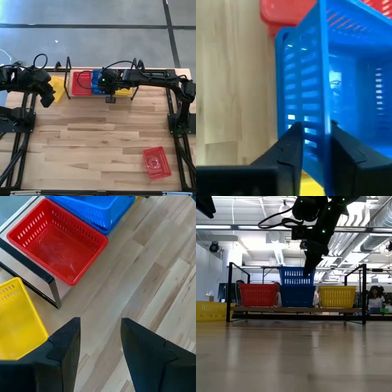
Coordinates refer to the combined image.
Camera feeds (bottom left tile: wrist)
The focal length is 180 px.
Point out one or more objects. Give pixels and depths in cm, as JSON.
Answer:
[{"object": "loose yellow basket", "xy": [5, 321], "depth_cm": 37.1}]

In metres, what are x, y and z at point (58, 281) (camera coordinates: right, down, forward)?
(-0.083, -0.025, 0.363)

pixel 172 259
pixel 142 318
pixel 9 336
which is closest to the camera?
pixel 9 336

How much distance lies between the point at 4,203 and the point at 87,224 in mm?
1409

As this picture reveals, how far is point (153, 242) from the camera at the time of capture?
0.473 m

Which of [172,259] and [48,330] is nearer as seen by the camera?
[48,330]

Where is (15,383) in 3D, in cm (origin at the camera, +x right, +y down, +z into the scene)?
(-1.6, 1.8, 3.4)

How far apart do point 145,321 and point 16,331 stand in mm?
287

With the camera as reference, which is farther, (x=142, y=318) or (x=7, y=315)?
(x=142, y=318)

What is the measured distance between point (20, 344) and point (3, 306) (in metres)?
0.093

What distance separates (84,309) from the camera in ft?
1.317

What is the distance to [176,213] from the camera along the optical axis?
0.509m

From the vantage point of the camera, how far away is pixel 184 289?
0.446 meters

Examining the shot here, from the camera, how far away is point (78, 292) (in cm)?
41.0

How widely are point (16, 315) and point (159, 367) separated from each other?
0.374 metres

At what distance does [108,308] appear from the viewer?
0.408m

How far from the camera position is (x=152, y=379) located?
6.8 cm

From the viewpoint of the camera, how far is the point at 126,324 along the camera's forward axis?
3.78 inches
